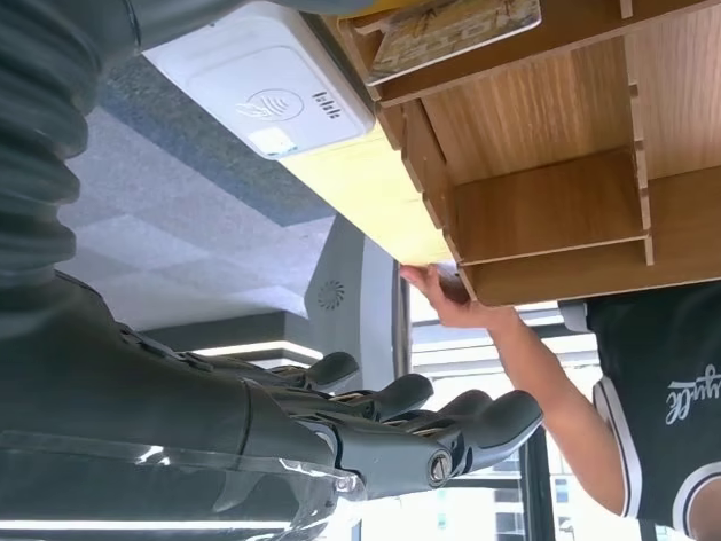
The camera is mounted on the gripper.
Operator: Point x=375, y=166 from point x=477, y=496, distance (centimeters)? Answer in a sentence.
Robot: The segment joining point x=375, y=166 and point x=477, y=496 has a length of 365.7 centimeters.
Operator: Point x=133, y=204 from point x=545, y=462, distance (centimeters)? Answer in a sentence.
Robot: The segment joining point x=133, y=204 and point x=545, y=462 has a length of 297.8 centimeters.
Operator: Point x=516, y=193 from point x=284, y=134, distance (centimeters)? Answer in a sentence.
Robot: The segment joining point x=516, y=193 and point x=284, y=134 has a length of 14.7 centimeters.
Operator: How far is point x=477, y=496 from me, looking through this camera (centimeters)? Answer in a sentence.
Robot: The range from the camera to point x=477, y=496 is 350.3 centimeters.
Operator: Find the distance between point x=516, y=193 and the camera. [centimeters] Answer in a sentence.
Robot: From the viewpoint of this photo, point x=516, y=193 is 26.3 centimeters away.
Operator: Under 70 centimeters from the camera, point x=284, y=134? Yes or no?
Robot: yes
